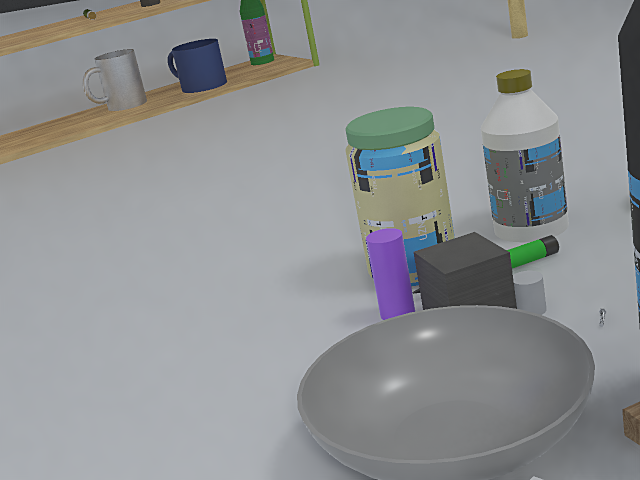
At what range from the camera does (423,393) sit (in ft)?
2.193

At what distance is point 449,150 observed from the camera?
3.838 ft

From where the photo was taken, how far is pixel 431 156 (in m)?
0.805

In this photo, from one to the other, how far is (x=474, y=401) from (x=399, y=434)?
58 millimetres

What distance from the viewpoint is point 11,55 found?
2666mm

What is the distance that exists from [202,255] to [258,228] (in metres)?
0.075

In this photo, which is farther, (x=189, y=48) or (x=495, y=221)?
(x=189, y=48)

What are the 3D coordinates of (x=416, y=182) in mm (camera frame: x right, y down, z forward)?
(79, -47, 802)

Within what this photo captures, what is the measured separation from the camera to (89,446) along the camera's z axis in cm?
69.7

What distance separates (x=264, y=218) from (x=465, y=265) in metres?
0.385

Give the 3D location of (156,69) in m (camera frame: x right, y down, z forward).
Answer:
(-0.343, -0.357, 2.047)

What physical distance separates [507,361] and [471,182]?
41.7cm

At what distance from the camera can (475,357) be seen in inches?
26.61

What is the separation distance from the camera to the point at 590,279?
79.0 cm

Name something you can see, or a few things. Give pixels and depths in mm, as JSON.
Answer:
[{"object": "block", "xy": [465, 273], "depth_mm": 727}]

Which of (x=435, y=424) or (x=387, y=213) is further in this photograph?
(x=387, y=213)

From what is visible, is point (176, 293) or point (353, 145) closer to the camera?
point (353, 145)

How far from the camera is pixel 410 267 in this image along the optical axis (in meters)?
0.828
